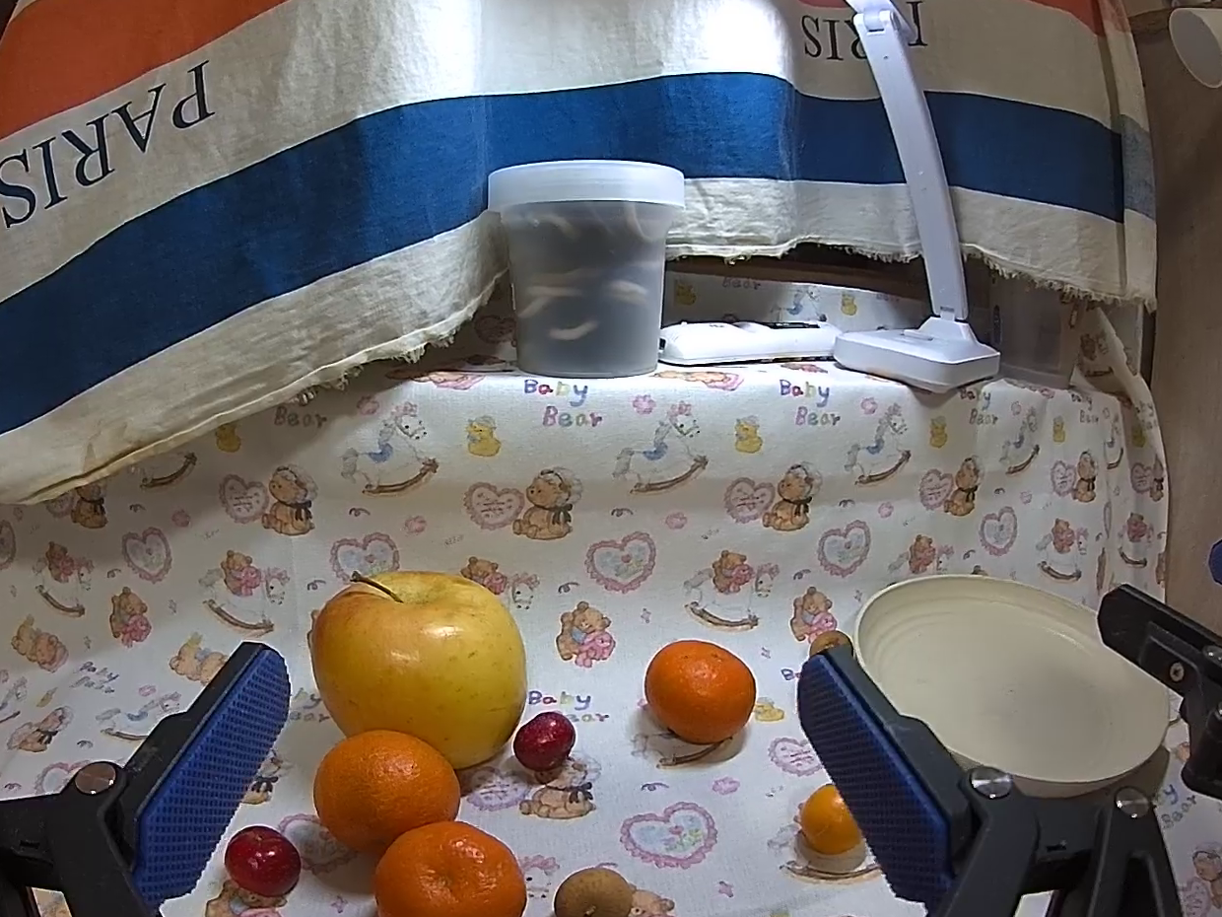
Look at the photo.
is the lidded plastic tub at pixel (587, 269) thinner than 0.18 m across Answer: yes
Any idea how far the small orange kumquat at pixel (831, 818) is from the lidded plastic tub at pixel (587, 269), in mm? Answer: approx. 262 mm
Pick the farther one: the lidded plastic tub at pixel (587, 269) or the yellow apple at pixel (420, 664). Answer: the lidded plastic tub
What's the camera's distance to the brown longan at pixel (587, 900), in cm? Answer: approx. 15.1 cm
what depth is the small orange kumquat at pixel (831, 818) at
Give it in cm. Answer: approx. 17.4 cm
